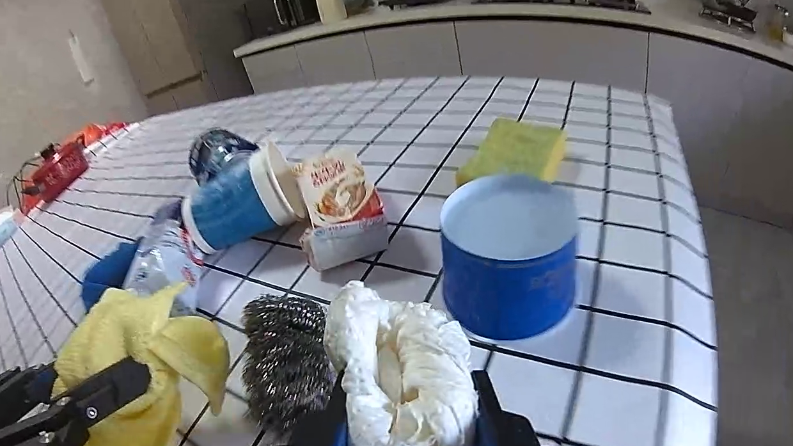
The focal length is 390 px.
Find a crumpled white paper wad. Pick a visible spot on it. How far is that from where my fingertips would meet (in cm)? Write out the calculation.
Where the fingertips would meet: at (413, 389), depth ≈ 12.9 cm
Crumpled white paper wad: at (407, 403), depth ≈ 9.8 cm
Ahead = object depth - fingertip depth = 9.8 - 12.9 = -3.1 cm
Right of the fingertips ≈ -0.2 cm
Down from the fingertips ≈ -0.5 cm
Total distance = √(ahead² + right² + down²) = √((-3.1)² + (-0.2)² + (-0.5)²) = 3.1 cm
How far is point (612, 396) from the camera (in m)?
0.159
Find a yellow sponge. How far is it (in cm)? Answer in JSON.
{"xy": [515, 150], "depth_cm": 27.4}
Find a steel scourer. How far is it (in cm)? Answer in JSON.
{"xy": [285, 358], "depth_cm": 16.3}
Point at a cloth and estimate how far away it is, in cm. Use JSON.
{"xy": [144, 352], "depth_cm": 14.2}
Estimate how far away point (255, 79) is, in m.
1.903
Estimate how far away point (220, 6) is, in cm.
167.2
